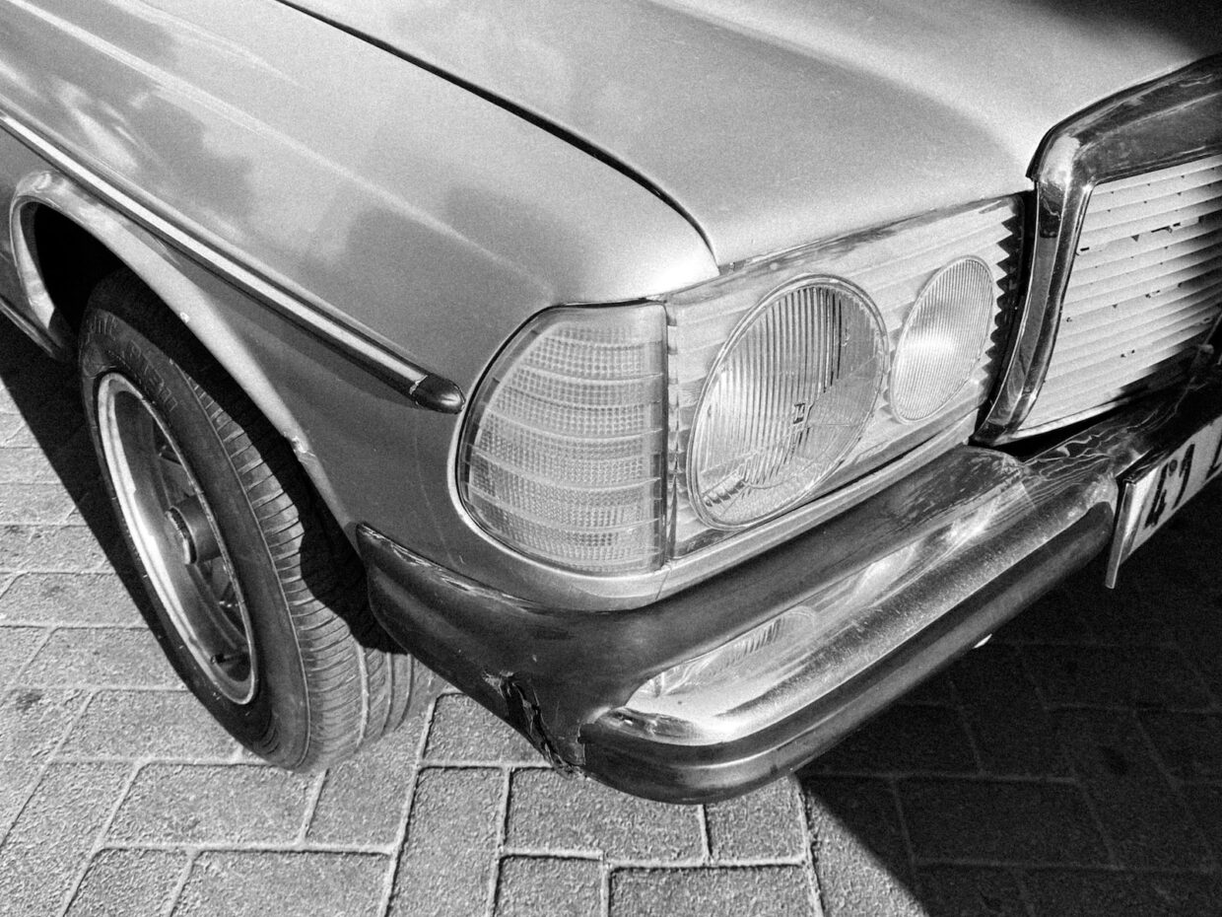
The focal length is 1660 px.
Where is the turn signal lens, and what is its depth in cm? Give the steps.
Location: (574, 442)
Edges: (559, 564), (590, 310)
Size in pixels = sqrt((590 - 559)^2 + (564 - 310)^2) = 256 px
Physical size: about 18.9 cm
Distance = focal length * physical size / size in pixels = 1660 * 18.9 / 256 = 122.6 cm
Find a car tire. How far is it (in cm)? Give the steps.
Location: (234, 544)
Edges: (98, 284), (347, 753)
Size in pixels = sqrt((347 - 98)^2 + (753 - 284)^2) = 531 px
Physical size: about 50.7 cm
Distance = focal length * physical size / size in pixels = 1660 * 50.7 / 531 = 158.5 cm
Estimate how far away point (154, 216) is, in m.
1.42
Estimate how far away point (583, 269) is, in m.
1.18
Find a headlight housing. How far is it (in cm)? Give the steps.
Location: (736, 393)
Edges: (462, 502), (1009, 286)
Size in pixels = sqrt((1009 - 462)^2 + (502 - 286)^2) = 588 px
Physical size: about 44.6 cm
Distance = focal length * physical size / size in pixels = 1660 * 44.6 / 588 = 125.9 cm
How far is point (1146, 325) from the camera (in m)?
1.53
